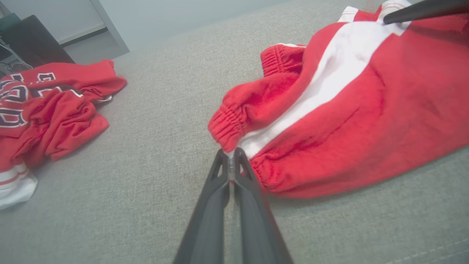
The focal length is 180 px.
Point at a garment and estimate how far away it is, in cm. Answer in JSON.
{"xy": [348, 110], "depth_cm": 11.5}
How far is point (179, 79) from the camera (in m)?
0.24
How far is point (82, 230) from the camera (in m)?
0.15
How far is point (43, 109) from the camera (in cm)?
19.7
